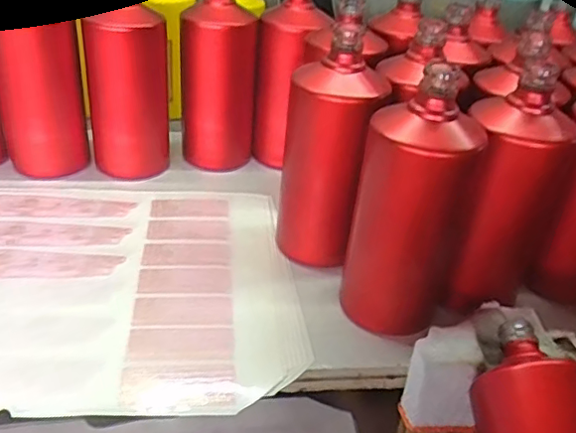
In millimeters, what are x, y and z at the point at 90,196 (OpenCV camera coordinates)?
(-201, -21, 588)

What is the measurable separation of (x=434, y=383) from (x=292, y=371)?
0.102m

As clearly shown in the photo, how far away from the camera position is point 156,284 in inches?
18.98

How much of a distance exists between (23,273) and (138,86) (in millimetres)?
215

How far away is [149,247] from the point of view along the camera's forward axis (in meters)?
0.525

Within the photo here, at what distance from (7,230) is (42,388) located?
0.192 metres

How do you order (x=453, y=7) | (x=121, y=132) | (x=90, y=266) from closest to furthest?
(x=90, y=266), (x=453, y=7), (x=121, y=132)

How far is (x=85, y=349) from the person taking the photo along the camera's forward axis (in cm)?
42.1

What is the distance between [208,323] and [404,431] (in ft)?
0.569

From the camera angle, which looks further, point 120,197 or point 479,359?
point 120,197

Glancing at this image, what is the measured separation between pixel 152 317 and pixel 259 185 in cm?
22.9

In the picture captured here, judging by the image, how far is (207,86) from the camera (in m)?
0.622

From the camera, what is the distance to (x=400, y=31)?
0.606 metres

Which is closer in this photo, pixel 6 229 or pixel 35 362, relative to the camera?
pixel 35 362

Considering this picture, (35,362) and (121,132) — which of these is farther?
(121,132)

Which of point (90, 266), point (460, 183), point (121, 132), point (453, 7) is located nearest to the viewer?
point (460, 183)

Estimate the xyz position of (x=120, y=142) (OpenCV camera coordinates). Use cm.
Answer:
(-17.9, -7.9, 61.7)

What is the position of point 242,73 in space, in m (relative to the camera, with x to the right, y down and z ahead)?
(-0.048, -0.150, 0.609)

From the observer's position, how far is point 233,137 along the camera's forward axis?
0.647m

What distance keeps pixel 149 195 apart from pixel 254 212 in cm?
11.4

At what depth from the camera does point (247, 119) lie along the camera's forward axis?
645mm

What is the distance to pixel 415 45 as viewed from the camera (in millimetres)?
489

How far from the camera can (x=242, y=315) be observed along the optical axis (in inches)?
18.25
